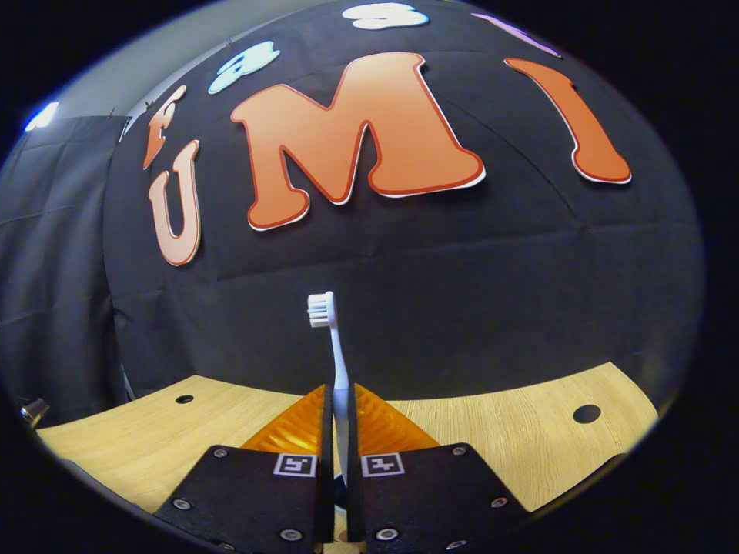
(1) Could you estimate how far the spot at column 545, row 287 is from the camera?
Solution: The distance between the lens and the spot at column 545, row 287 is 267 millimeters.
(2) Guess how far the spot at column 514, row 194 is from the lens.
Solution: Seen from the camera, the spot at column 514, row 194 lies at a depth of 249 millimeters.
(3) So how far away from us is the spot at column 473, row 128 in this picture?
Solution: The distance from the camera to the spot at column 473, row 128 is 238 millimeters.
(4) What distance separates the spot at column 162, row 128 from the camera?
Solution: Relative to the camera, the spot at column 162, row 128 sits at a depth of 387 millimeters.
(5) How far apart, point to point, are the spot at column 162, row 128 and the spot at column 473, row 128?
Solution: The distance of the spot at column 162, row 128 from the spot at column 473, row 128 is about 784 millimeters.
(6) Where along the depth axis is the spot at column 274, row 286, counting from the camera?
Solution: The z-distance from the camera to the spot at column 274, row 286 is 378 millimeters.
(7) Work out how far the spot at column 168, row 208 is from the camera's viewpoint.
Solution: The spot at column 168, row 208 lies at roughly 420 millimeters from the camera.
(8) the depth at the spot at column 289, row 159?
Solution: The distance from the camera to the spot at column 289, row 159 comes out to 310 millimeters.
